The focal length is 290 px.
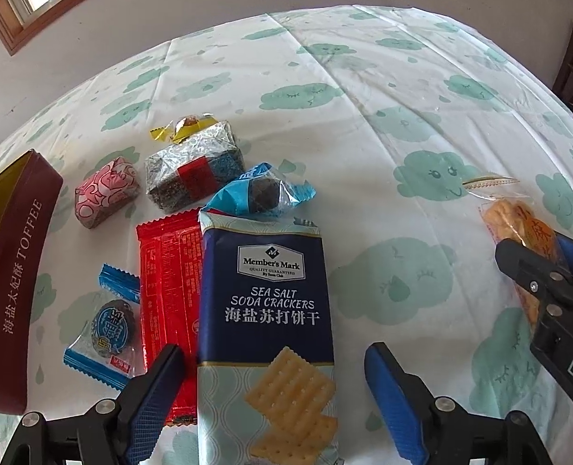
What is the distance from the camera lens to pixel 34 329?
0.141m

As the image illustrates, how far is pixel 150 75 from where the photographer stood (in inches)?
12.74

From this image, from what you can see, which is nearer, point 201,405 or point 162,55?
point 201,405

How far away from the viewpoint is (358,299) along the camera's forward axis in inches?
5.14

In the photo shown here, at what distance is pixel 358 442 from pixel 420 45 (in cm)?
42.4

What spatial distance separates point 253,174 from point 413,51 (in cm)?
29.9

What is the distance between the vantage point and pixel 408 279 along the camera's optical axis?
0.435 feet

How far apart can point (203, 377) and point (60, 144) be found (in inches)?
14.63

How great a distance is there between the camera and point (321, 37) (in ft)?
1.027

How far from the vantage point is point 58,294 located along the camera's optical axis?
0.505 feet

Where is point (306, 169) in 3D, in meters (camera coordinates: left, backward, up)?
(-0.013, -0.179, 0.040)

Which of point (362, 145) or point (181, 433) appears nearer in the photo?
point (181, 433)

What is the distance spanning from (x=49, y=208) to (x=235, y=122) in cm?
18.9

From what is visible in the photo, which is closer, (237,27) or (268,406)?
(268,406)

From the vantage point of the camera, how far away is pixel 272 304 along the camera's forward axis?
11.0 centimetres

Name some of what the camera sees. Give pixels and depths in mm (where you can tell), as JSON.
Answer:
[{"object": "toffee tin", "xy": [13, 291]}, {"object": "soda cracker pack", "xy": [273, 329], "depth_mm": 105}, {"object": "red packet", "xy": [171, 282], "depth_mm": 124}]

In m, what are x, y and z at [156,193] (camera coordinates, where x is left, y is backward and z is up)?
(0.076, -0.156, 0.025)

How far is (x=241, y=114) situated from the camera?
22.4cm
